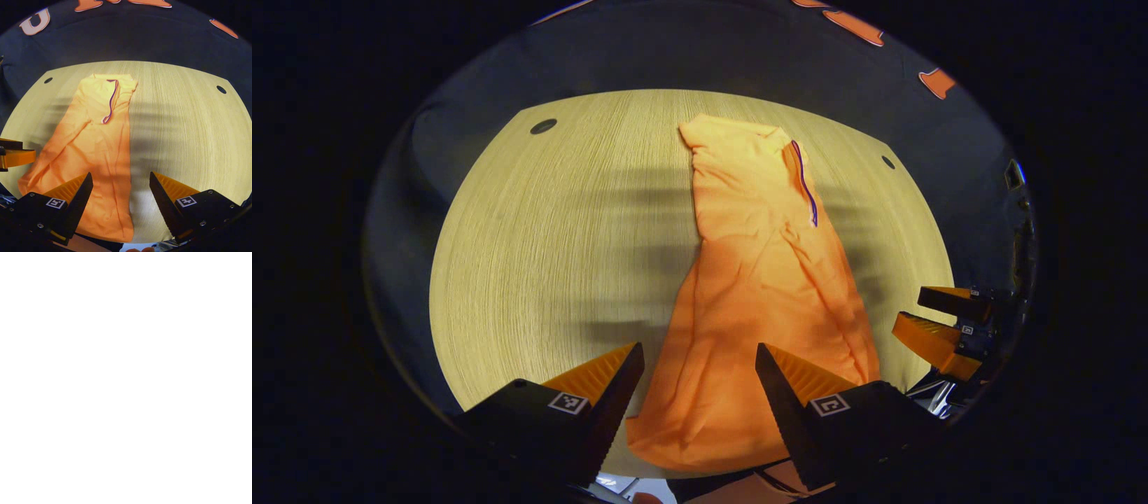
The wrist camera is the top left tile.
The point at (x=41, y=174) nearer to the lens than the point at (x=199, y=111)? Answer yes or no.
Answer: Yes
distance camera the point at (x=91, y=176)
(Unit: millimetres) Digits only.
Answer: 137
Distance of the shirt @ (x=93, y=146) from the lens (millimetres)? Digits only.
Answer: 230
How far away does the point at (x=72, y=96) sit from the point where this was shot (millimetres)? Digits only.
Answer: 339
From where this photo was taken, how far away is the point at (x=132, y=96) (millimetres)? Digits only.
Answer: 321
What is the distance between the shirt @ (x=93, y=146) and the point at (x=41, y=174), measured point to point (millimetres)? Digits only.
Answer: 160
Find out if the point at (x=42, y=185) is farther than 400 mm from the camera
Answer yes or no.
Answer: No
